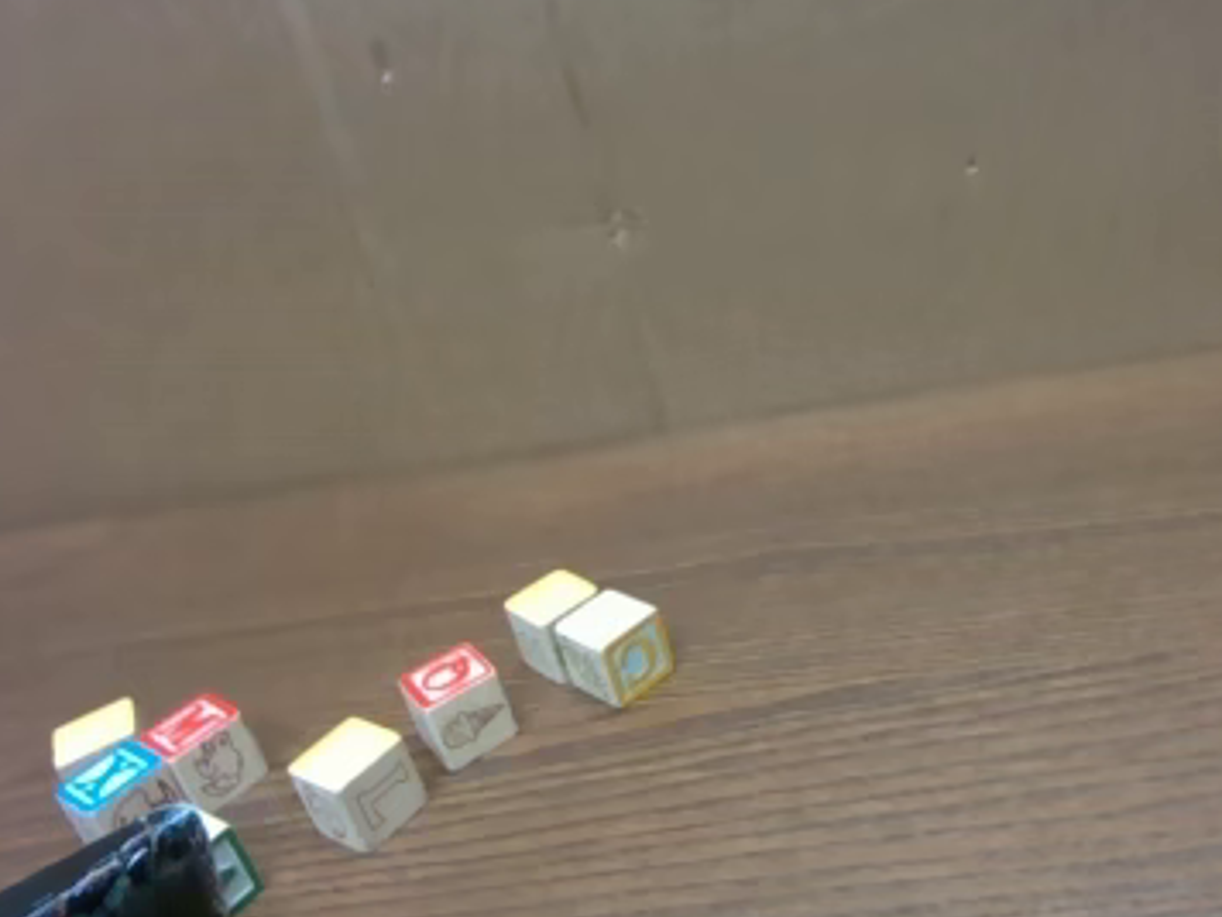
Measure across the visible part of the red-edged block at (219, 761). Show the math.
True span ≈ 4.0 cm
Opposite edges: (179, 710), (242, 791)
Span in the image = √((242 - 179)² + (791 - 710)²) = 103 px
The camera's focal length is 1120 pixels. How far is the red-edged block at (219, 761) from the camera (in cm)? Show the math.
Distance = focal length × true span / span in the image = 1120 × 4.0 / 103 = 43.5 cm
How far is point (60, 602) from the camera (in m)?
0.64
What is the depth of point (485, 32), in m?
0.58
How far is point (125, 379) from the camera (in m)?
0.71
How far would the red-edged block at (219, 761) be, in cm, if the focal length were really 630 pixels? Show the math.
Distance = focal length × true span / span in the image = 630 × 4.0 / 103 = 24.5 cm
